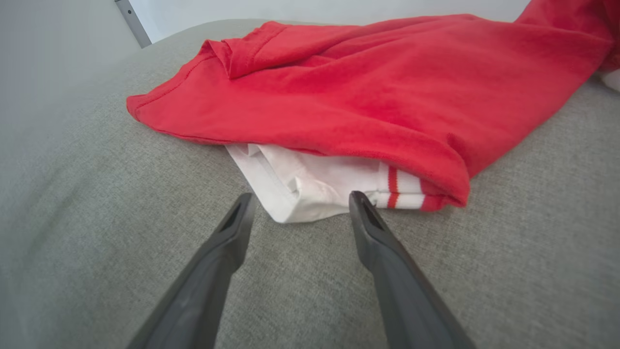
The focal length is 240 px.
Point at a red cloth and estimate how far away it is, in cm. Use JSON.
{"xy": [420, 92], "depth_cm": 13.4}
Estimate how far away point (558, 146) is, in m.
0.12
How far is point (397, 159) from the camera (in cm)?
10.5
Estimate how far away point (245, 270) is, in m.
0.11
